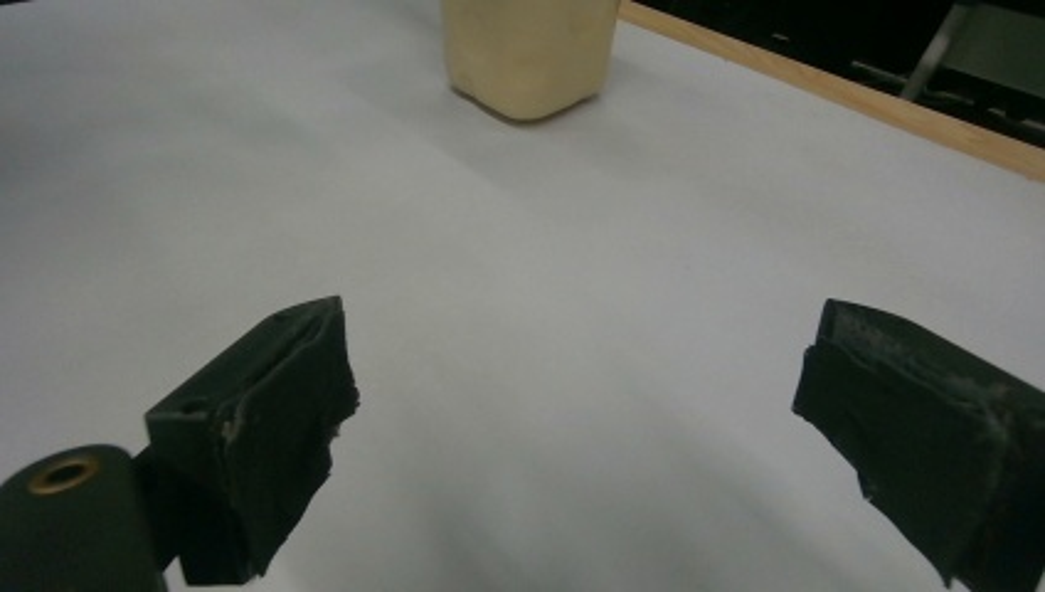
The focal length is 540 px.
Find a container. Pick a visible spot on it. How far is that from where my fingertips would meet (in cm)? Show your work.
Where the fingertips would meet: at (564, 326), depth ≈ 11.2 cm
Container: at (531, 48), depth ≈ 28.0 cm
Forward = object depth - fingertip depth = 28.0 - 11.2 = 16.8 cm
Right of the fingertips ≈ -0.4 cm
Down from the fingertips ≈ -13.6 cm
Distance = √(forward² + right² + down²) = √(16.8² + (-0.4)² + (-13.6)²) = 21.6 cm
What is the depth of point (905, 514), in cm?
7.1
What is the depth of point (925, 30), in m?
1.365
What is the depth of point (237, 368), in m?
0.067
